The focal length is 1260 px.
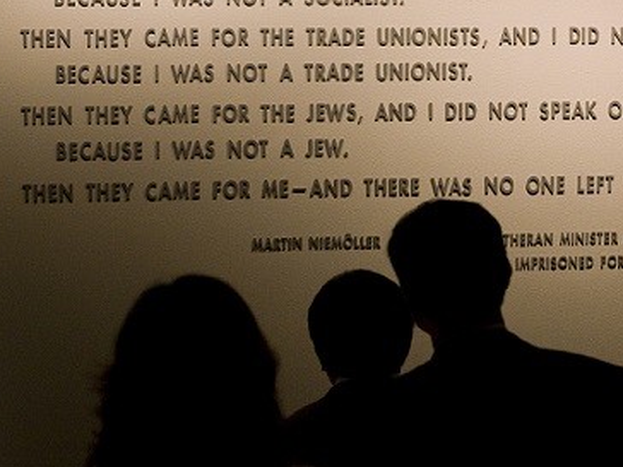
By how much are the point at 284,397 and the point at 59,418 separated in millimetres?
744

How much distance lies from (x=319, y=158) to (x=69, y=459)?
1.29 metres

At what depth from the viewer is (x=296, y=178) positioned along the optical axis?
4.21 metres

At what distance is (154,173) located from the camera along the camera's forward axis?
416 cm

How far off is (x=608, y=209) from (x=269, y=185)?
3.85 feet

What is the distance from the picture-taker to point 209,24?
419 centimetres

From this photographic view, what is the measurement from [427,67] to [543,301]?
897 millimetres

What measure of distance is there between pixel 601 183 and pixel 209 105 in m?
1.37

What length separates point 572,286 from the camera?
4.31 metres

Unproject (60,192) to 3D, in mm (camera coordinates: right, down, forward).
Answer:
(-822, -135, 4156)

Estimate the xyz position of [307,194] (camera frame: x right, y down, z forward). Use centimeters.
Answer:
(-1, -13, 422)

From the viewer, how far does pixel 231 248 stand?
13.8 ft

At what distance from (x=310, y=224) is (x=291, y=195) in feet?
0.38

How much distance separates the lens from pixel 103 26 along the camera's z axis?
4167 mm

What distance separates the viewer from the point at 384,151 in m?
4.24

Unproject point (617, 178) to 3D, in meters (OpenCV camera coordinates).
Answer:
(1.06, -0.19, 4.32)

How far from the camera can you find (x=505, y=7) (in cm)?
430

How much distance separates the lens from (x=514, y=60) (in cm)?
429
